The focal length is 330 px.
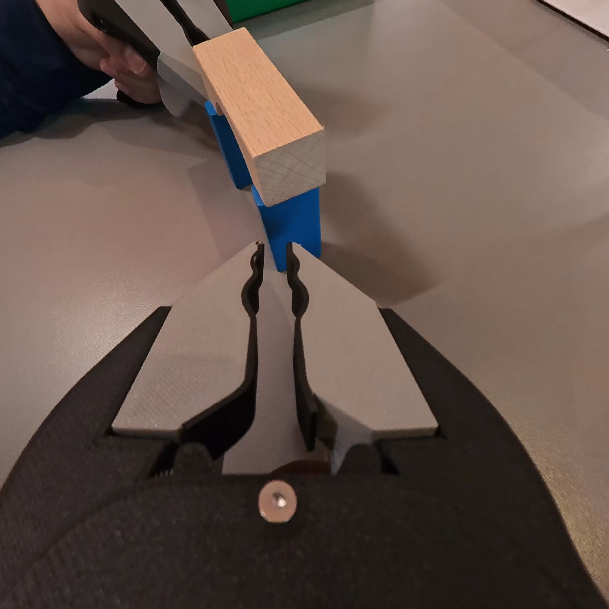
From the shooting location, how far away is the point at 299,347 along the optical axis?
3.32 inches

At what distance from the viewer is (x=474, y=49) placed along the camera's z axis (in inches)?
10.57

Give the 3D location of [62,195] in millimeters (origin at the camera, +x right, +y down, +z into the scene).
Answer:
(-194, -87, 238)

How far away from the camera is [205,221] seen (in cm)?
21.8

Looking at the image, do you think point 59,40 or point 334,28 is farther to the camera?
point 334,28

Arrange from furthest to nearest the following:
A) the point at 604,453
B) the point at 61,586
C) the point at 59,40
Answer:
1. the point at 59,40
2. the point at 604,453
3. the point at 61,586

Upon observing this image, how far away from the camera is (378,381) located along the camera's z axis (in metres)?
0.077

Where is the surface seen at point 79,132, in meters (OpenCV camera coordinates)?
(-0.206, -0.157, 0.269)

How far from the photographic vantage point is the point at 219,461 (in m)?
0.156

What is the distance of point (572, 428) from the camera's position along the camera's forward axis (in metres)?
0.158

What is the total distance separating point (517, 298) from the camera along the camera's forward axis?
183mm

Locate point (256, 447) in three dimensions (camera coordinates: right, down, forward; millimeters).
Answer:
(-24, 67, 161)

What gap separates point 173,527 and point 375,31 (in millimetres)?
386

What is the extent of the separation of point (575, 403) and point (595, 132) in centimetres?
18.3

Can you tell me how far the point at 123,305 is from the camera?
0.643 feet

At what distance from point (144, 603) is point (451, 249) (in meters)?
0.199

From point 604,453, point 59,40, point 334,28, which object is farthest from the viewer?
point 334,28

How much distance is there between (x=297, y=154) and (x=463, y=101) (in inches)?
7.80

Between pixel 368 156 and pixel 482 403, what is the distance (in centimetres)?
20.0

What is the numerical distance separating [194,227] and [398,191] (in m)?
0.139

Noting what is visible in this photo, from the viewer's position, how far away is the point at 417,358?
0.084 m

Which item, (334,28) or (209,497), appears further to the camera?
(334,28)

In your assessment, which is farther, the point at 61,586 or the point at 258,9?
the point at 258,9
